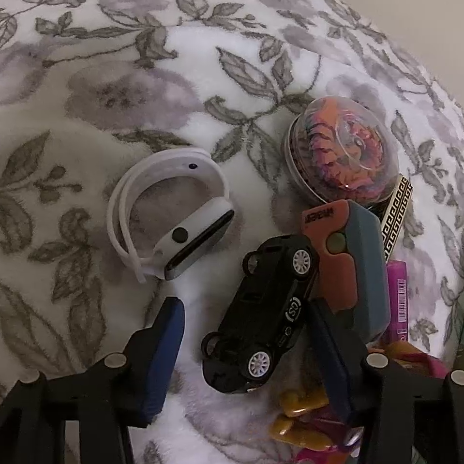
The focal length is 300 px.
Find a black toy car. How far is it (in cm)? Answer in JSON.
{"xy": [261, 324], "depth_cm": 11.1}
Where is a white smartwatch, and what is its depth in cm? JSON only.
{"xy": [199, 231], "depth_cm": 10.8}
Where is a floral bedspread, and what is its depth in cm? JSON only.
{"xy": [65, 47], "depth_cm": 14.0}
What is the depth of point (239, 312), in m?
0.121
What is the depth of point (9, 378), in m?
0.090
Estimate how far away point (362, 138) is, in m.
0.164
